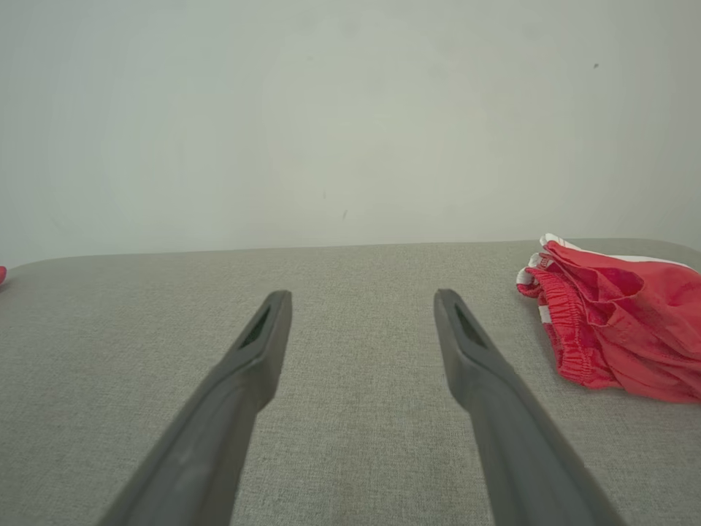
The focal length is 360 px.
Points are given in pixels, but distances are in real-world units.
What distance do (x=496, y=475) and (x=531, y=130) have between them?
21.15 inches

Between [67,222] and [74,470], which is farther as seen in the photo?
[67,222]

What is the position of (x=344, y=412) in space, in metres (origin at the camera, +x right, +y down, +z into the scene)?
(-0.004, 0.094, 0.228)

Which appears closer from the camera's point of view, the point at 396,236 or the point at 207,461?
the point at 207,461

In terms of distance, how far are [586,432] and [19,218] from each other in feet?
3.071

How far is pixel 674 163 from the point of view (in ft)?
1.561

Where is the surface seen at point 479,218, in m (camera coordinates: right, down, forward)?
(0.206, -0.072, 0.561)

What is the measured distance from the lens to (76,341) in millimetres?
328

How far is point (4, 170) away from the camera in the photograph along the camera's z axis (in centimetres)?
65.7

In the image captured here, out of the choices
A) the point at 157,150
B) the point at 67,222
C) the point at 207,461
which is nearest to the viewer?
the point at 207,461

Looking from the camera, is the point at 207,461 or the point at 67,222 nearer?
the point at 207,461

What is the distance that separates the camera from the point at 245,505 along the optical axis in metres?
0.191

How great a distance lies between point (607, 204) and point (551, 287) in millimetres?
386

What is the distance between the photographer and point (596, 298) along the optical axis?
8.58 inches

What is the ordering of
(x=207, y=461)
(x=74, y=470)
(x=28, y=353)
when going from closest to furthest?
(x=207, y=461) < (x=74, y=470) < (x=28, y=353)

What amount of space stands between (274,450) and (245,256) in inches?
11.41

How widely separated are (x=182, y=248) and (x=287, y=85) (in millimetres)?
348

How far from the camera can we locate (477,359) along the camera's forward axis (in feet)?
0.260

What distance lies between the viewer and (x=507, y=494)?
2.34 inches

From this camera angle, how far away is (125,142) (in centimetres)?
59.5

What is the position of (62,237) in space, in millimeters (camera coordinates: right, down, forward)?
(-548, -48, 702)

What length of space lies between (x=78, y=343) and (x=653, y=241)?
0.634 m

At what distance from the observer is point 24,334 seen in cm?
35.2
